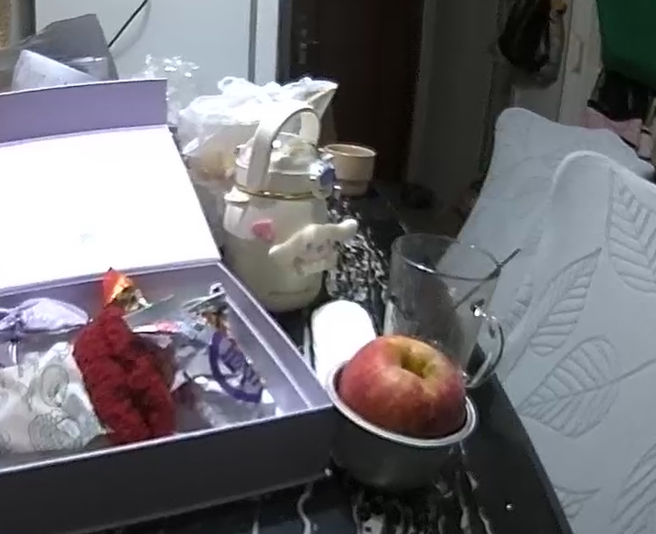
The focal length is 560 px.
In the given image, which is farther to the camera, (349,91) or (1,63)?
(349,91)

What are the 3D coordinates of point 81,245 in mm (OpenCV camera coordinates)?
(-213, -24, 463)

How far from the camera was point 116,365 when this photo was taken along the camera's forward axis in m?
0.33

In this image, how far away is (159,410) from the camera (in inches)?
12.76

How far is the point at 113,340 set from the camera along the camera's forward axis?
1.108 feet

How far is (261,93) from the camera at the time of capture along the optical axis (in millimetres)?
627

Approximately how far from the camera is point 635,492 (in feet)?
1.30

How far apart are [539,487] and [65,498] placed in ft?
1.03

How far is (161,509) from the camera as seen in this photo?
291 mm

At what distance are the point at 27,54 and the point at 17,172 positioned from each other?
259mm

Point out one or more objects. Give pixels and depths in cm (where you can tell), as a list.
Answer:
- glass mug [440,302]
- steel bowl [397,462]: 31.3 cm
- open lilac box [147,485]: 28.1 cm
- printed cloth pouch [33,403]: 30.6 cm
- lilac pouch [37,316]: 37.9 cm

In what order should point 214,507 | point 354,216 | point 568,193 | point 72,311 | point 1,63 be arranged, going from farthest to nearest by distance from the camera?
point 354,216 → point 1,63 → point 568,193 → point 72,311 → point 214,507

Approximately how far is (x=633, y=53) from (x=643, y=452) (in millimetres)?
1687

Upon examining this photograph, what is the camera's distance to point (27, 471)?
0.790 ft

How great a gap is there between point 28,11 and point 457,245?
120.3 centimetres

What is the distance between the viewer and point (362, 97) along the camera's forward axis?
3902 mm

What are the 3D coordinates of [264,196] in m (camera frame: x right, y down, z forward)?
(-0.054, -0.062, 0.492)

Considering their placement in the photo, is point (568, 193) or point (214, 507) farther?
point (568, 193)
